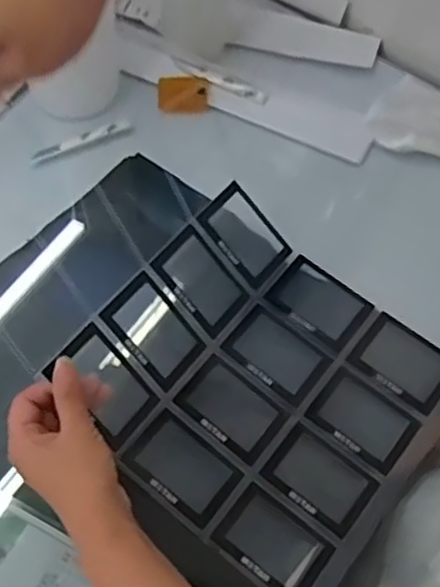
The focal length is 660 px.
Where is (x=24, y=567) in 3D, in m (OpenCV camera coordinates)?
(-0.158, 0.221, 0.499)

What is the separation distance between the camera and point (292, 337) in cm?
60.2

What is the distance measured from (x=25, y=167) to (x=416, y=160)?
0.389 m

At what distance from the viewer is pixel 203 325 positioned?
1.884 feet

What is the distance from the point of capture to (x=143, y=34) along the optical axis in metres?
0.740

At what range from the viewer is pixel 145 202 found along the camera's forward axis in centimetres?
67.7

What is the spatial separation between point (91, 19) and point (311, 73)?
0.461 m

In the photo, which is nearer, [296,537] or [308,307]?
[296,537]

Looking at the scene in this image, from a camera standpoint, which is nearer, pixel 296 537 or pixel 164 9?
pixel 296 537

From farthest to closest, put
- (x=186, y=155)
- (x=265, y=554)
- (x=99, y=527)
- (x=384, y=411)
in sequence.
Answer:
(x=186, y=155)
(x=384, y=411)
(x=265, y=554)
(x=99, y=527)

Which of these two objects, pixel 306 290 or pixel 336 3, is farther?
pixel 336 3

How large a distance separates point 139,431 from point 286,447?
125mm

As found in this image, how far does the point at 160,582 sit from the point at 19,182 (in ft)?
1.443

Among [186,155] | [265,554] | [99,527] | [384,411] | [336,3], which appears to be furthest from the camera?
[336,3]

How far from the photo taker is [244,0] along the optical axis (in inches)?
31.05

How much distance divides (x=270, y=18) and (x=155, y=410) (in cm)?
47.9

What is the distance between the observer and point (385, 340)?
608 millimetres

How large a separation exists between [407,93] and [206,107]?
20.1 centimetres

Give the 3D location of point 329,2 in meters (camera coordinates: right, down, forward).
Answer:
(0.114, -0.302, 0.778)

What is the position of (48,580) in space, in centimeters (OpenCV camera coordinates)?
(-13.9, 23.2, 50.1)

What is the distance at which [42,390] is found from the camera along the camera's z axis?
0.482 metres

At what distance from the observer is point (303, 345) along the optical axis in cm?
59.9

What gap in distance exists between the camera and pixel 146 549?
409 millimetres
